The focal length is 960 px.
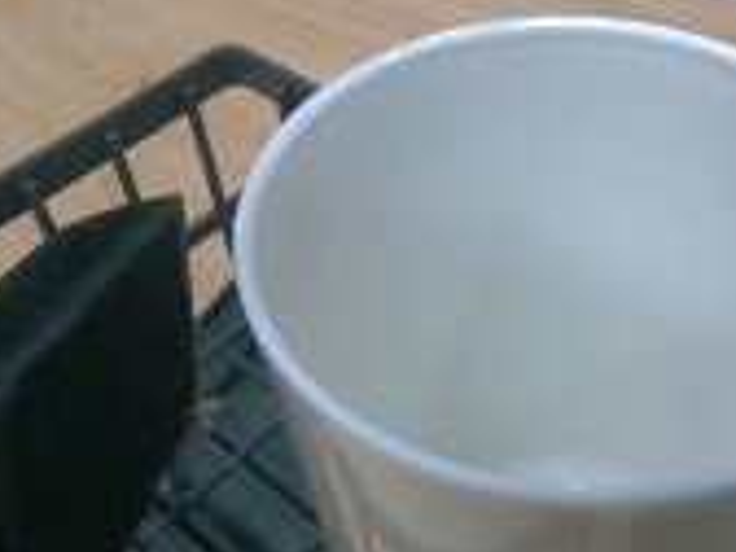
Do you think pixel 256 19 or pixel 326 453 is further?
pixel 256 19

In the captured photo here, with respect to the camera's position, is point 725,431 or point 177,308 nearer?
point 177,308

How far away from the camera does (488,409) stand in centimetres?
16.0

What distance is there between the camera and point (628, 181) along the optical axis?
0.438 feet

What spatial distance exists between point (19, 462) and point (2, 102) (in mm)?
357

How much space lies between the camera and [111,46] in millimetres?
417

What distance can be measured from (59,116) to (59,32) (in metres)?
0.066

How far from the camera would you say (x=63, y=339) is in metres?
0.072

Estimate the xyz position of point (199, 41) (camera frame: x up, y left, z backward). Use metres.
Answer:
(0.101, 0.071, -0.412)

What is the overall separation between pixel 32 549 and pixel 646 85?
0.093 m

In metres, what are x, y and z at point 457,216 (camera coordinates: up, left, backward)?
(0.009, -0.013, -0.137)

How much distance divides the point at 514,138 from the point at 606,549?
0.213ft

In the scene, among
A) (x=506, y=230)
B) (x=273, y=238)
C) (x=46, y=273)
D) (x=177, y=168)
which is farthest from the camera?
(x=177, y=168)

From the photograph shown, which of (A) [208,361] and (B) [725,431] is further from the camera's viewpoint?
(A) [208,361]

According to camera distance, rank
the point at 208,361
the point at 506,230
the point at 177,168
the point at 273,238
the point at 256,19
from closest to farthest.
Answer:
the point at 273,238 < the point at 506,230 < the point at 208,361 < the point at 177,168 < the point at 256,19

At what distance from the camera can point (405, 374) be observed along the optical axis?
0.482ft

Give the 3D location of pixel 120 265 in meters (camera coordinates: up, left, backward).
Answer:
(0.001, 0.020, -0.080)

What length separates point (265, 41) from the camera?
40.7 centimetres

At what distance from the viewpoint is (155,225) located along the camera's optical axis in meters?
0.087

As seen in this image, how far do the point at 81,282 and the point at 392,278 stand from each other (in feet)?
0.213

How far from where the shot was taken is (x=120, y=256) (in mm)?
81

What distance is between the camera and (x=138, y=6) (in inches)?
17.18

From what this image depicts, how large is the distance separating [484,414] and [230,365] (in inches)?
4.05
